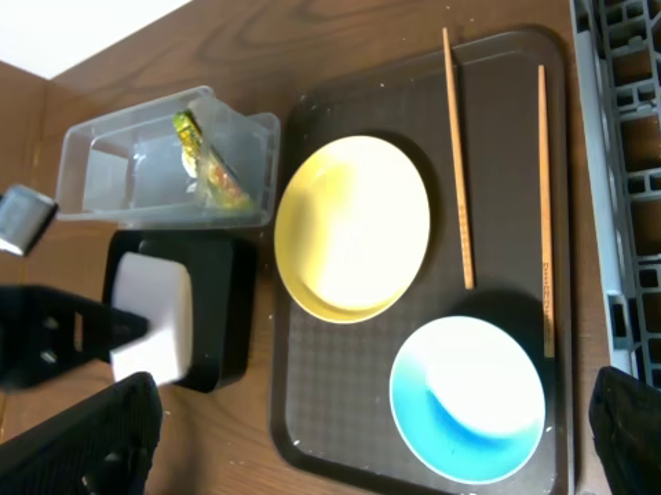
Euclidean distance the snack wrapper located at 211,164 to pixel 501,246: 30.1 centimetres
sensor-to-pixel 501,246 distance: 36.3 centimetres
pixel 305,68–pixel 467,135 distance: 23.5 centimetres
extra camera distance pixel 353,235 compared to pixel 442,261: 6.1 centimetres
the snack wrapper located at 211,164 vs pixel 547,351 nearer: pixel 547,351
